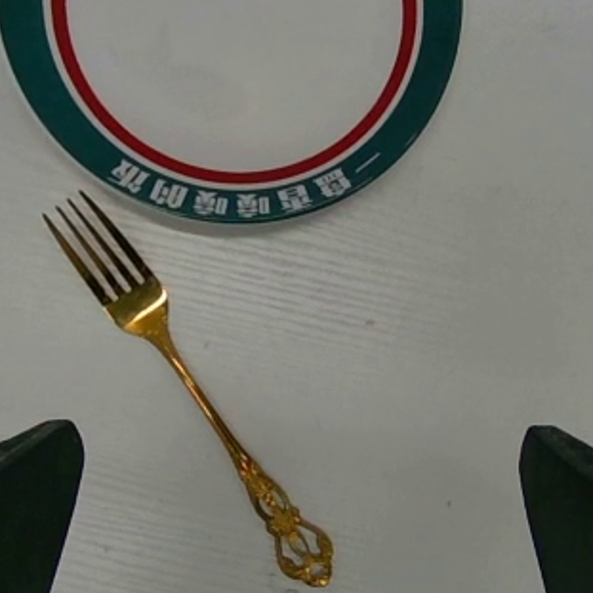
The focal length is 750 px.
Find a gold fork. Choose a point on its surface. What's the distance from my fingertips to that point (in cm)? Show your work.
Where the fingertips would meet: pixel (299, 438), depth ≈ 14.9 cm
Gold fork: pixel (134, 302), depth ≈ 33.1 cm
Ahead = object depth - fingertip depth = 33.1 - 14.9 = 18.2 cm
Right of the fingertips ≈ -8.0 cm
Down from the fingertips ≈ -4.0 cm
Straight-line distance = sqrt(ahead^2 + right^2 + down^2) = sqrt(18.2^2 + (-8.0)^2 + (-4.0)^2) = 20.3 cm
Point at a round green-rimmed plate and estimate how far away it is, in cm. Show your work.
Location: (235, 50)
Edges: (6, 53), (456, 53)
Span in the image = 456 - 6 = 450 px
Actual span ≈ 19.5 cm
Depth = focal length * actual span / span in the image = 750 * 19.5 / 450 = 32.5 cm
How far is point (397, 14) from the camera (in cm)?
34.3
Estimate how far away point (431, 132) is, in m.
0.35
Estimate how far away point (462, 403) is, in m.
0.35
